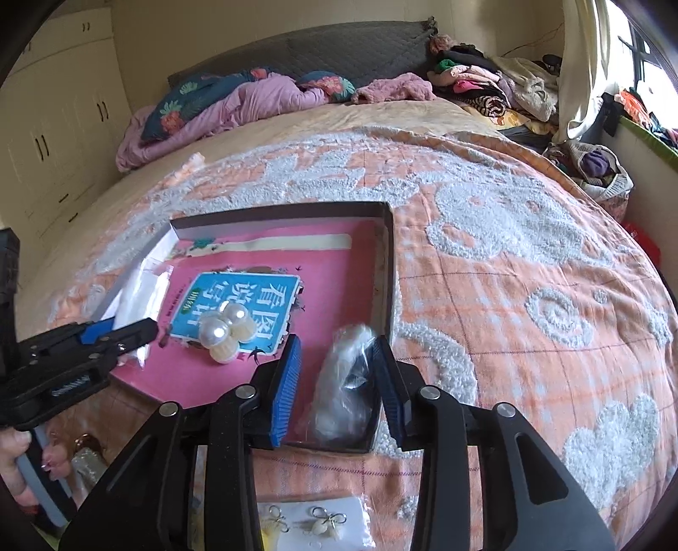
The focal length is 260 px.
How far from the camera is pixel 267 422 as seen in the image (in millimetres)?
64

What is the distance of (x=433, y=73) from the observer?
1247 millimetres

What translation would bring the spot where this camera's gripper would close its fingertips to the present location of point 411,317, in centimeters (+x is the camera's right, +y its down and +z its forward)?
(5.6, -0.6, 6.2)

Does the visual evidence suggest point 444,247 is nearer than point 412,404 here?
No

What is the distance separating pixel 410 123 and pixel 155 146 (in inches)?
52.85

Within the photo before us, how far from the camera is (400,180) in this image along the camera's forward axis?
365 mm

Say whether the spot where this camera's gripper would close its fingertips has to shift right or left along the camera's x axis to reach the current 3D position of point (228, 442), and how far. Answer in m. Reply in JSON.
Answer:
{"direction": "left", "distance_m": 0.028}

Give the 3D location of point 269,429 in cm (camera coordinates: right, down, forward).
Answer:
(-1.9, 4.2, 6.2)

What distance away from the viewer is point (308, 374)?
0.170 metres

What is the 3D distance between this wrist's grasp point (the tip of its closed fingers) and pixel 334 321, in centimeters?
7.1

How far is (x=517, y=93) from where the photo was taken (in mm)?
890

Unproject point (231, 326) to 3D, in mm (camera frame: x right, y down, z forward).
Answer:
(-75, 34, 172)

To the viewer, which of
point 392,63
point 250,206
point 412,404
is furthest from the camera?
point 392,63

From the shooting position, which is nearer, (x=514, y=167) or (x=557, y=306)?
(x=557, y=306)

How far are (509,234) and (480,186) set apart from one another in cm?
12.7

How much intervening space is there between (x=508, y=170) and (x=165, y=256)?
1.892 feet

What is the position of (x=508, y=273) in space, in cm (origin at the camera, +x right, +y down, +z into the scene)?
(15.9, -0.5, 20.4)

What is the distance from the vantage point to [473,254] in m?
0.228

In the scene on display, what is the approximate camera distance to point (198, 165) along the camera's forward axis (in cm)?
62.2

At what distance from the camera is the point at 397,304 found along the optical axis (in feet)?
0.670

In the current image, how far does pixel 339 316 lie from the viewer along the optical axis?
20.3 cm

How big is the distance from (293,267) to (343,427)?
0.170 m

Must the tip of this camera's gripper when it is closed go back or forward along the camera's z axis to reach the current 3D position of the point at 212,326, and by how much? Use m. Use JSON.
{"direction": "forward", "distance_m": 0.038}

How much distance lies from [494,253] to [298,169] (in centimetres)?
36.6

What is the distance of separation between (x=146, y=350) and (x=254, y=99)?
1.349 metres

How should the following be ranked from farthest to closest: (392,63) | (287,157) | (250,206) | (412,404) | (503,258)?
(392,63) > (287,157) > (250,206) > (503,258) > (412,404)

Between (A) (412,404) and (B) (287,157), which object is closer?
(A) (412,404)
